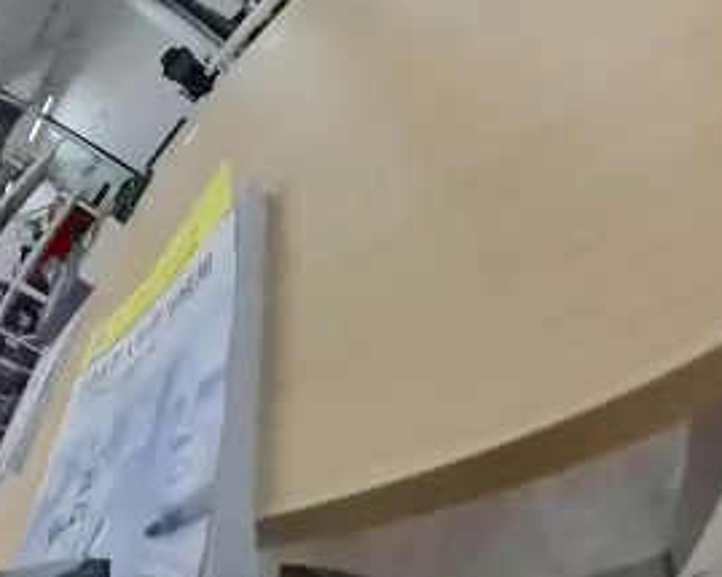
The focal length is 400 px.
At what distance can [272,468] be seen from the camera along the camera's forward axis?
109 millimetres

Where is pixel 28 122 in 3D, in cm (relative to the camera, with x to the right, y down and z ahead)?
(-62.9, -38.3, 63.3)

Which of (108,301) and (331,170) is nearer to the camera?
(331,170)

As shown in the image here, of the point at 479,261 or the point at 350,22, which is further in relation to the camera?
the point at 350,22

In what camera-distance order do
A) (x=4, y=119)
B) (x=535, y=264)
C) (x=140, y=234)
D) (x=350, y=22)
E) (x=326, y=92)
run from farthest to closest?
(x=4, y=119) → (x=140, y=234) → (x=350, y=22) → (x=326, y=92) → (x=535, y=264)

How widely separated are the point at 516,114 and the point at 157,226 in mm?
416

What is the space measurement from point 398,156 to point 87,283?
59.8 cm

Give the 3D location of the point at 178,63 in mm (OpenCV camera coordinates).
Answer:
(-2251, -3266, 5118)

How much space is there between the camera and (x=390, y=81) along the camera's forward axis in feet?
0.70

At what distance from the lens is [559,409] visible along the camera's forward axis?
0.254ft

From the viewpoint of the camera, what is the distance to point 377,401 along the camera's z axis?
0.337 ft

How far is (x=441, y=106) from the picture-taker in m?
0.17

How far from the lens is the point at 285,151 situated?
26.0 centimetres

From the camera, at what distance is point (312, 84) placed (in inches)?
12.22

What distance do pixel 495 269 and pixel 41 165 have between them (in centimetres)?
384.8

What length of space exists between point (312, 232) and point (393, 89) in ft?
0.29

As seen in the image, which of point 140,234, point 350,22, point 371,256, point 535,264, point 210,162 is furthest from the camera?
point 140,234

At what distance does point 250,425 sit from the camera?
0.417 ft

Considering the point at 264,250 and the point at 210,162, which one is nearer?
the point at 264,250

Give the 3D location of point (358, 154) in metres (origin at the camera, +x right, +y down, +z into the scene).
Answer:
(0.001, -0.059, 0.189)

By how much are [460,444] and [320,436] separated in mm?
40

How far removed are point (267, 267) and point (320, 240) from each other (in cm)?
3.4

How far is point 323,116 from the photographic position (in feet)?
0.82
